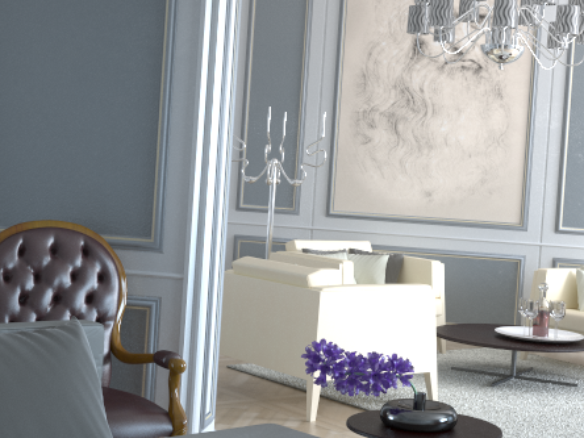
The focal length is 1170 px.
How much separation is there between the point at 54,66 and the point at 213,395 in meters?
1.27

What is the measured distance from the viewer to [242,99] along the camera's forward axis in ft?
24.9

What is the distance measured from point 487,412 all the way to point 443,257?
232 centimetres

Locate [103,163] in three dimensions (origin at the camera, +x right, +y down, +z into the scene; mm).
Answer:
(-629, -186, 3969)

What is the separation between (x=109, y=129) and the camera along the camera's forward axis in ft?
13.0

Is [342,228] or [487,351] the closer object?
[487,351]

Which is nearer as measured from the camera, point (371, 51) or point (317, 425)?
point (317, 425)

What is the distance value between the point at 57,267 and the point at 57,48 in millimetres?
770

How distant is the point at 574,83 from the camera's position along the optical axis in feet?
23.8

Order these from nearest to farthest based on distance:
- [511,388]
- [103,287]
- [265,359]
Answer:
[103,287] → [265,359] → [511,388]

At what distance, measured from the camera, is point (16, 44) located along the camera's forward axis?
4.00 meters

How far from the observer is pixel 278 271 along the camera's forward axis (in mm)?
5140

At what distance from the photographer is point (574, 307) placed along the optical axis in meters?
6.83

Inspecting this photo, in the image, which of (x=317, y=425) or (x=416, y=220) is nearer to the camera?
(x=317, y=425)

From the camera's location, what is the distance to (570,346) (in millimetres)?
5806

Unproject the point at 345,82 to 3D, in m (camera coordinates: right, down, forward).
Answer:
(0.34, -0.88, 7.48)

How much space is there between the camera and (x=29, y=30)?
13.1 feet

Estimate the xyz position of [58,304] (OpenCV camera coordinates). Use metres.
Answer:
(-0.73, 0.27, 3.73)

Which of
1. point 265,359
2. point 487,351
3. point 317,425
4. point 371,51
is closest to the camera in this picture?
point 317,425

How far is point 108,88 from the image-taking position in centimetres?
396

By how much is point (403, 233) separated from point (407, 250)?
113 mm

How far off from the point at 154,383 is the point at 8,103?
1.06 meters

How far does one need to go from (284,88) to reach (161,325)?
3.80 metres
